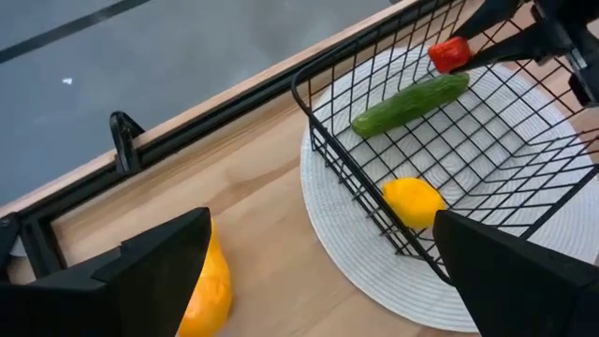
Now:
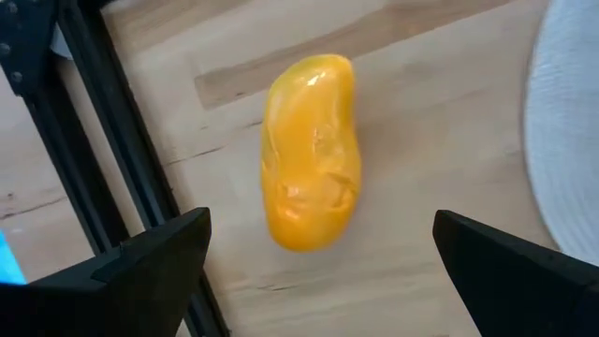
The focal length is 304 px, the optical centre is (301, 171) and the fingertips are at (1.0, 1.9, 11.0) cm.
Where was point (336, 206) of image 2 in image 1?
[216, 299]
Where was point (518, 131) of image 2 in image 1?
[312, 231]
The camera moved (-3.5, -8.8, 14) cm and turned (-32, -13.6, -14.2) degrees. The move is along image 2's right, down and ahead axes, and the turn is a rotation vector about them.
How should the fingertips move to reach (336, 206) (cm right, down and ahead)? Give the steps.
In image 1: (216, 299)
Lens distortion: small
Corrected for the turn = (216, 299) rotated by (32, 13.6, 14.2) degrees = (288, 108)
Disparity in y = 108 - 206 = -98 px
Pixels from centre = 108 - 171 = -63 px
Depth = (focal length × move down - pixels from centre × move ahead) / disparity = (304 × (-8.8) - (-63) × 14) / (-98) = (-2675.2 - (-882)) / (-98) = -1793.2 / (-98) = 18.3 cm
Right of the camera = (x - centre x) × depth / focal length = (336 - 301) × 18.3 / 304 = 2.1 cm
Down from the camera = (y - centre y) × depth / focal length = (206 - 171) × 18.3 / 304 = 2.1 cm
From the fingertips = (right, down, depth) - fingertips = (2.1, 2.1, 18.3) - (1.0, 1.9, 11.0) = (1.1, 0.2, 7.3) cm
Between the fingers? no
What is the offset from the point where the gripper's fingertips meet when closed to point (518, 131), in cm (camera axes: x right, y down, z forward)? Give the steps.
In image 1: (312, 231)
Lens distortion: small
Corrected for the turn = (312, 231) rotated by (32, 13.6, 14.2) degrees = (396, 66)
Disparity in x = 396 - 518 = -122 px
Pixels from centre = 396 - 301 = 95 px
Depth = (focal length × move right - pixels from centre × move ahead) / disparity = (304 × (-3.5) - 95 × 14) / (-122) = (-1064 - 1330) / (-122) = -2394 / (-122) = 19.6 cm
Right of the camera = (x - centre x) × depth / focal length = (518 - 301) × 19.6 / 304 = 14.0 cm
Down from the camera = (y - centre y) × depth / focal length = (131 - 171) × 19.6 / 304 = -2.6 cm
From the fingertips = (right, down, depth) - fingertips = (14.0, -2.6, 19.6) - (1.0, 1.9, 11.0) = (13.0, -4.5, 8.6) cm
Between the fingers? no
